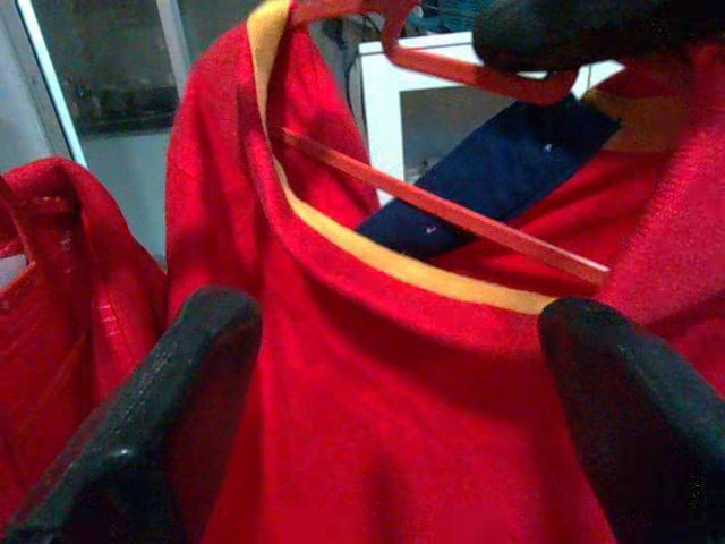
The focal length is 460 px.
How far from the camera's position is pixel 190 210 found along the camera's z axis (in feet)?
0.75

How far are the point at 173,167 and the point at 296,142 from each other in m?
0.06

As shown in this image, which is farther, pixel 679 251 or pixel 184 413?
pixel 679 251

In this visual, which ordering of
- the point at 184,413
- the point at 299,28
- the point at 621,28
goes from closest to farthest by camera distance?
the point at 184,413 → the point at 621,28 → the point at 299,28

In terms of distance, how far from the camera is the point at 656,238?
4.07 inches

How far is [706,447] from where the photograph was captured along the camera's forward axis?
0.189ft

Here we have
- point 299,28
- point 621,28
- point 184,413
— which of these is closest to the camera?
point 184,413

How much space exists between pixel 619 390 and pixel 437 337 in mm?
86

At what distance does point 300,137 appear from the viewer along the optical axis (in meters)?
0.22

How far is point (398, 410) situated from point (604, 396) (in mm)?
135

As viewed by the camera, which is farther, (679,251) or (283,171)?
(283,171)

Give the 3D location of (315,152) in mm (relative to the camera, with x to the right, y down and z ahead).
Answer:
(-23, -59, 220)

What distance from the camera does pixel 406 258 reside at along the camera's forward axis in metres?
0.18

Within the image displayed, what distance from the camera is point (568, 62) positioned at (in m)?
0.12

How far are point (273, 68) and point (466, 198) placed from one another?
10.8 centimetres

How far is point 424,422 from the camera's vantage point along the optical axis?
0.651 feet

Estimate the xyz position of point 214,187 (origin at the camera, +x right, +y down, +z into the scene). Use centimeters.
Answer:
(-7.3, -4.3, 22.4)

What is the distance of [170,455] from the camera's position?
0.201 ft

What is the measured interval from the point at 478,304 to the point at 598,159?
65 mm

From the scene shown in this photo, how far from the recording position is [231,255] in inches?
8.97

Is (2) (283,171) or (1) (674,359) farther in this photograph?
(2) (283,171)

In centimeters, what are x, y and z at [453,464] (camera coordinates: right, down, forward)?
(3.7, 7.8, 19.0)

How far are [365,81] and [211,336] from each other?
720mm
